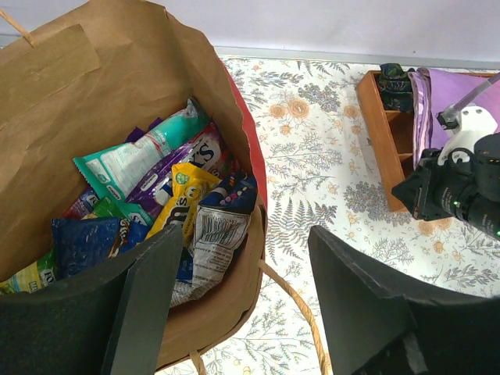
To push the thin loop handle at (23, 31) away from the yellow packet at (193, 183), which side of the thin loop handle at (23, 31) does my hand go on, right or left, from the camera's view? Right
If the thin loop handle at (23, 31) and the yellow packet at (193, 183) exchange spots in this image, where does the yellow packet at (193, 183) sit relative to the thin loop handle at (23, 31), left or right? Left
